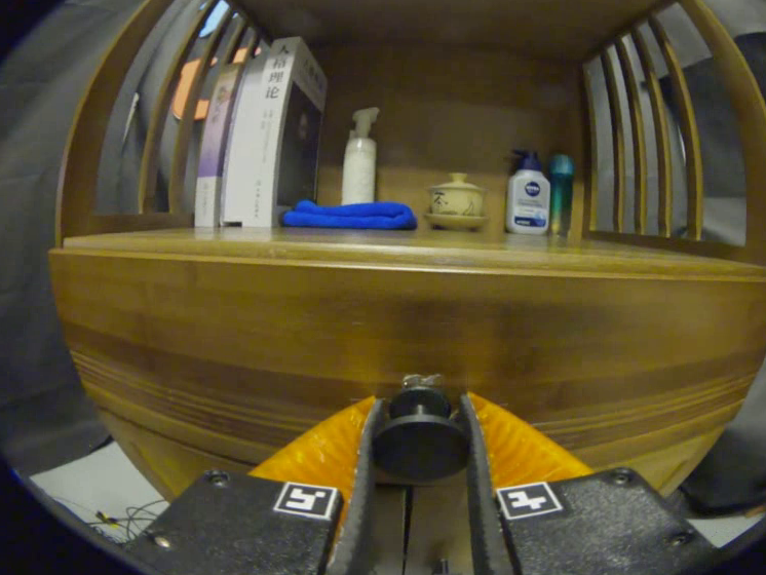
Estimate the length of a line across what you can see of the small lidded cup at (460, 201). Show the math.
Real size ~ 7.1 cm
Opposite edges: (429, 200), (483, 202)
Apparent size = sqrt((483 - 429)**2 + (202 - 200)**2) = 54 px
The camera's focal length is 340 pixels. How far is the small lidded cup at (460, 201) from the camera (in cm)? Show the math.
Distance = focal length * real size / apparent size = 340 * 7.1 / 54 = 44.7 cm
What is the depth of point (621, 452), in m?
0.158
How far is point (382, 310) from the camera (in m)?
0.138
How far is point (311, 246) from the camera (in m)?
0.143
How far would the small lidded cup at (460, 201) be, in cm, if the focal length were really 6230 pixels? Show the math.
Distance = focal length * real size / apparent size = 6230 * 7.1 / 54 = 819.1 cm
